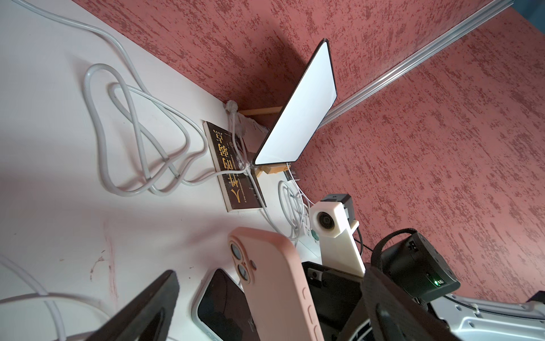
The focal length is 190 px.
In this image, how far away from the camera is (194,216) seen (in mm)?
313

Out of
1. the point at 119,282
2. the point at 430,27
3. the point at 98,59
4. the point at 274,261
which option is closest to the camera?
the point at 274,261

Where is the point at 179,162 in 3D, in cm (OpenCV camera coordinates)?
(-16.0, -1.1, 33.6)

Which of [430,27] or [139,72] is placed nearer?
[139,72]

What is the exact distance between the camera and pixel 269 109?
63.6 cm

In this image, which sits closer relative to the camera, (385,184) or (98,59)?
(98,59)

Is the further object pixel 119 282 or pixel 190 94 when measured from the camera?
pixel 190 94

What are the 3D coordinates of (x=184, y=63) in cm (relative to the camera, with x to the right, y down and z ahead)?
(-20.3, -23.4, 45.2)

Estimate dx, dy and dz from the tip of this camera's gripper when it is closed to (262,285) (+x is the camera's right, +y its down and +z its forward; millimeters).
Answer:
(-6, 30, 46)

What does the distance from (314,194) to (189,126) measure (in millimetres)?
636

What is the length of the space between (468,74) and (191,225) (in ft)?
3.256

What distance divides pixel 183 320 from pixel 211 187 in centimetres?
20.2

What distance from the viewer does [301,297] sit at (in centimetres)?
11.5

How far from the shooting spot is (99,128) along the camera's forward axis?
24.4 cm

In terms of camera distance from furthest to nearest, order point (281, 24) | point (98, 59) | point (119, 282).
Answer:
point (281, 24) > point (98, 59) > point (119, 282)

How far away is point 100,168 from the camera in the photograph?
227 mm

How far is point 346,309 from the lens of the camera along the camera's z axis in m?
0.190

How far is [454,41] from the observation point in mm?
709

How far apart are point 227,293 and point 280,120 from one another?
1.053 feet

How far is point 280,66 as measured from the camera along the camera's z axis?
1.832ft

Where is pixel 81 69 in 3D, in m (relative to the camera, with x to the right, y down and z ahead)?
(-0.261, -0.130, 0.264)

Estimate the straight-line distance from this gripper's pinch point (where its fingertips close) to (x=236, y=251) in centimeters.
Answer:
7.0

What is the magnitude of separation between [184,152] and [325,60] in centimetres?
36.2

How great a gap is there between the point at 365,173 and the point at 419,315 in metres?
0.805

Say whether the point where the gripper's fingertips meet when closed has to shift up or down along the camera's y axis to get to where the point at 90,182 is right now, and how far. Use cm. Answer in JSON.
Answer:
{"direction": "up", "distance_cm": 3.6}

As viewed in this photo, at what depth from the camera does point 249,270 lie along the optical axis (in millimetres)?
147

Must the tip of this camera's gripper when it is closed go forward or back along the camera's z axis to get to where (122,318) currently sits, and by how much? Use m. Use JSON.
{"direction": "back", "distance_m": 0.031}
